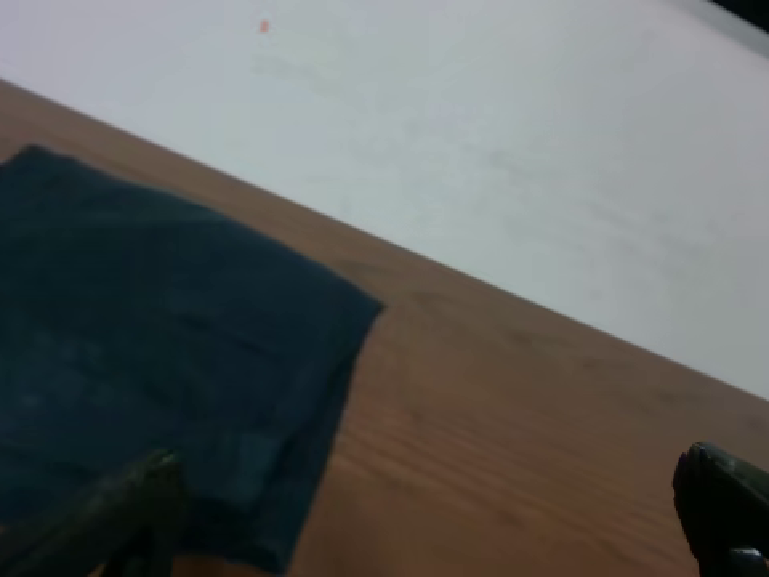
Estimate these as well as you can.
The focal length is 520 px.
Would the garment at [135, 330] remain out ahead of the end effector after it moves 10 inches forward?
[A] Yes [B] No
B
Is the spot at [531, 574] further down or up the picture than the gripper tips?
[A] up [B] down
B
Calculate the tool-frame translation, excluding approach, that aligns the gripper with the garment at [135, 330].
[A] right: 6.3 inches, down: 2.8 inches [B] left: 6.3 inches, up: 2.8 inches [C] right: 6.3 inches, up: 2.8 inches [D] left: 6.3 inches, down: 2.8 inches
D
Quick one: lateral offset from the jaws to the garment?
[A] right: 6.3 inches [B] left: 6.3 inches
B
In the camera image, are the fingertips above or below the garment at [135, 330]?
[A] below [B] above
A
